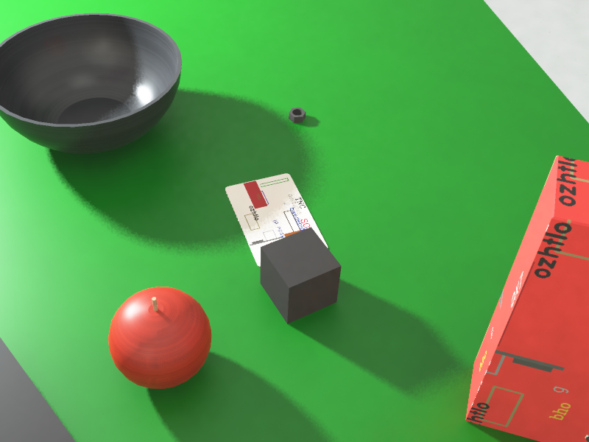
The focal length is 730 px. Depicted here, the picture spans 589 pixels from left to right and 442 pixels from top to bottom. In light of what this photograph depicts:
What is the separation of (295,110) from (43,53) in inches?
8.72

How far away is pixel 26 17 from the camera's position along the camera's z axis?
0.728 metres

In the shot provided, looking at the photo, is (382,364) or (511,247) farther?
(511,247)

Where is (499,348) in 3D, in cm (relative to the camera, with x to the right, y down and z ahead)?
(10.8, 6.7, 38.1)

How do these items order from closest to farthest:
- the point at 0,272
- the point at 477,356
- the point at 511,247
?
the point at 477,356, the point at 0,272, the point at 511,247

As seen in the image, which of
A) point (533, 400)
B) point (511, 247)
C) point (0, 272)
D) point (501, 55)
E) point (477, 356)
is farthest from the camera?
point (501, 55)

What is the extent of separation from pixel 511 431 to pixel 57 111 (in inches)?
17.28

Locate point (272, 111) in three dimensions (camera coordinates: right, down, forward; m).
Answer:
(-0.019, -0.096, 0.638)

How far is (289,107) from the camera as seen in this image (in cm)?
64.3

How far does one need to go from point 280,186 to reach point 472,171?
15.9cm

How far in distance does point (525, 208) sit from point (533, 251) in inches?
9.50

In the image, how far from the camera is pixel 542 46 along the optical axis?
232.9 centimetres

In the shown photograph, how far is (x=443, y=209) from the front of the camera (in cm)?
56.3

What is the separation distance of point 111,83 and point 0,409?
0.325 meters

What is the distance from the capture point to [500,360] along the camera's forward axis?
388 millimetres

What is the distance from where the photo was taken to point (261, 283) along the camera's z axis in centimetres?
50.3

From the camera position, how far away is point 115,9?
0.744 m

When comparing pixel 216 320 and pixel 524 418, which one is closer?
pixel 524 418

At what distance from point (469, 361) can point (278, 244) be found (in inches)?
5.69

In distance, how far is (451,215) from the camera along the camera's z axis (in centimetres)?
55.9

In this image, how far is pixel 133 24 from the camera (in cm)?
62.6

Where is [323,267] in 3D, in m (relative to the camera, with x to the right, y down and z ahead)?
(0.019, 0.030, 0.468)
